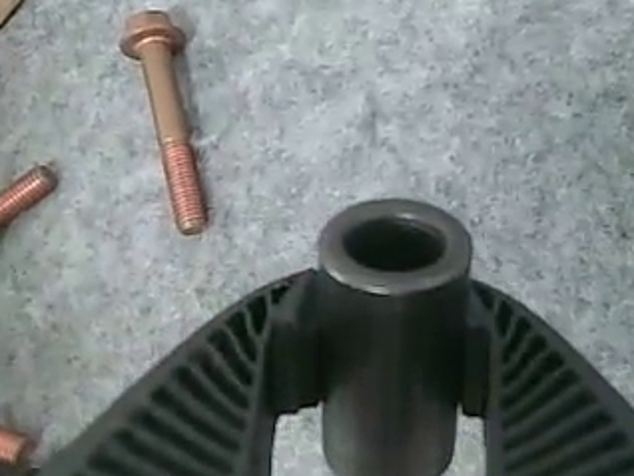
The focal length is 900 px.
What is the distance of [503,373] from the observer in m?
0.109

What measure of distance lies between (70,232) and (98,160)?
0.082 ft

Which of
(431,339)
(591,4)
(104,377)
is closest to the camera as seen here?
(431,339)

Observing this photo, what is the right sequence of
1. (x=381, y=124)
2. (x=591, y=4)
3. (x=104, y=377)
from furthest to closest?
1. (x=104, y=377)
2. (x=381, y=124)
3. (x=591, y=4)

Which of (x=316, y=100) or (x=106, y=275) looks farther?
(x=106, y=275)

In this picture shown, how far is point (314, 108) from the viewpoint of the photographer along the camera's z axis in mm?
278

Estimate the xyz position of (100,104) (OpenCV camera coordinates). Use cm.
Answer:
(-7.4, -4.6, 31.9)

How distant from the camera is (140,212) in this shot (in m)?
0.299

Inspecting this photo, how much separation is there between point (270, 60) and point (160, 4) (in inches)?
2.14

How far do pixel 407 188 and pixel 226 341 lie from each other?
5.82 inches

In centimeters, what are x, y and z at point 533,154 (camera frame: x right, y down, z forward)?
(5.9, -2.3, 24.0)

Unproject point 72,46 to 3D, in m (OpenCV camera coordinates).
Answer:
(-0.087, -0.069, 0.333)

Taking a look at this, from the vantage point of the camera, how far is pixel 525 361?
11.1 centimetres

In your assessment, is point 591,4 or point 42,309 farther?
point 42,309

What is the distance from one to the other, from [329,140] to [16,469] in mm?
134

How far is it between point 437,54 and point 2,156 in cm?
16.3

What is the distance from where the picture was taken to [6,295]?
12.40 inches

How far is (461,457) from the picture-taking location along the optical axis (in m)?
0.231

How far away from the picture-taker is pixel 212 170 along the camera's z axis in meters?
0.290

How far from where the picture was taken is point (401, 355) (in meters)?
0.113

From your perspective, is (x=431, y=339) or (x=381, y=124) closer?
(x=431, y=339)

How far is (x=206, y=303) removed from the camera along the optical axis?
0.278m

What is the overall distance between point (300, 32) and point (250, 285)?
0.082 m
